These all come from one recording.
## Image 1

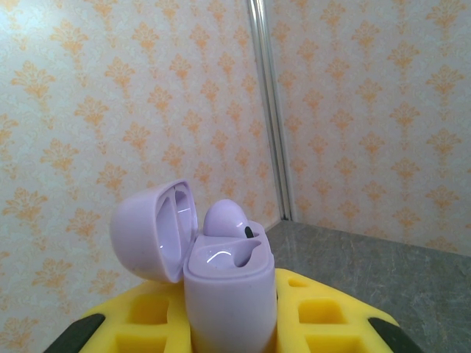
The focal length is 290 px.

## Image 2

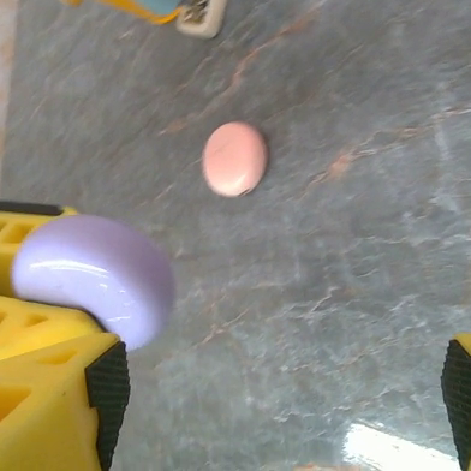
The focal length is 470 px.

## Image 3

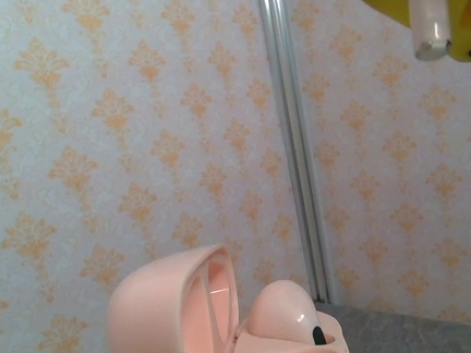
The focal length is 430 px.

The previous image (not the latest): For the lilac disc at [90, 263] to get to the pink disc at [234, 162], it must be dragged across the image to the right.
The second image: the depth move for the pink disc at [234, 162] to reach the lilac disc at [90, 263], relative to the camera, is closer
